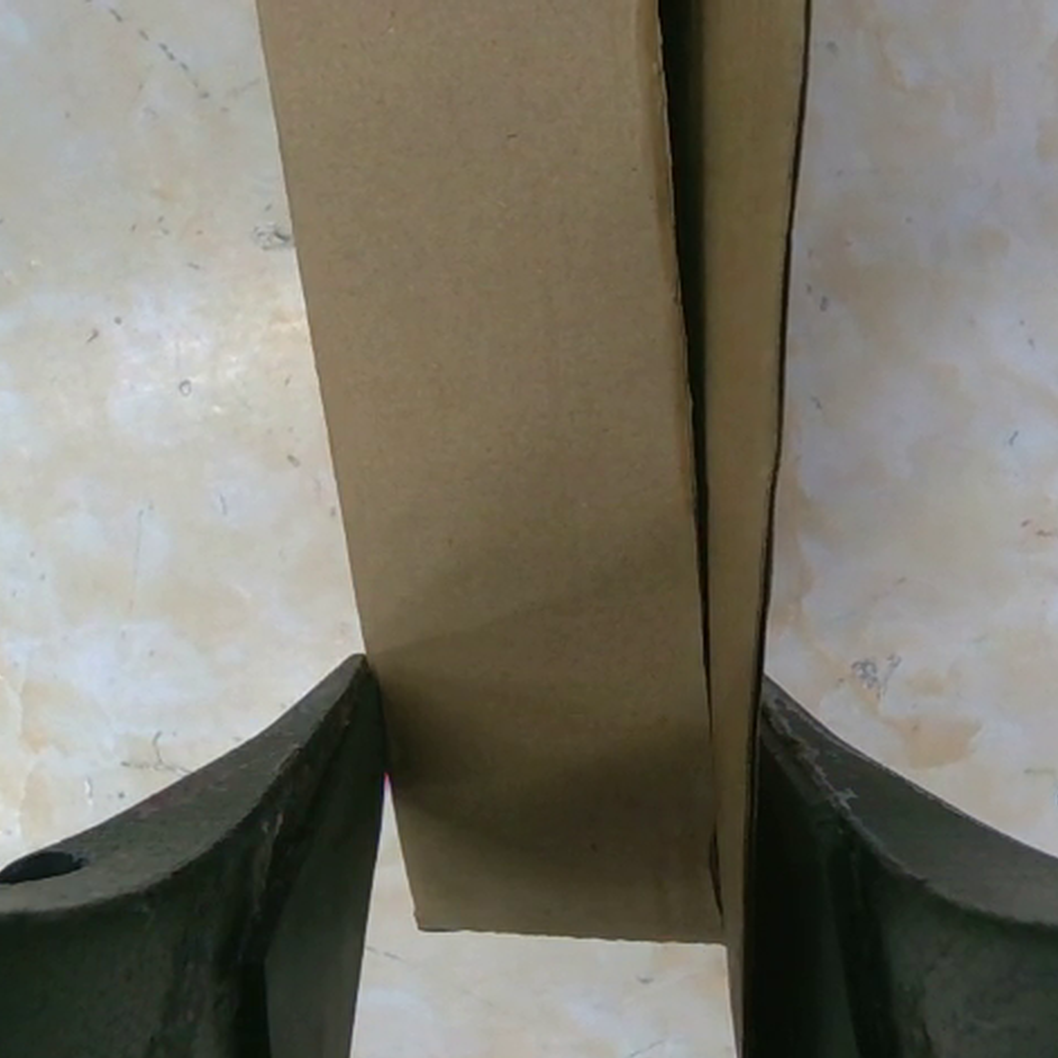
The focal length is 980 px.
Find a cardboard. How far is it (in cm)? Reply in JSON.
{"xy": [470, 113], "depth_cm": 11.3}
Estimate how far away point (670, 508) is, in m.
0.118
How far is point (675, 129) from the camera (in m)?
0.117
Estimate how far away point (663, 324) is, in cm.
11.3
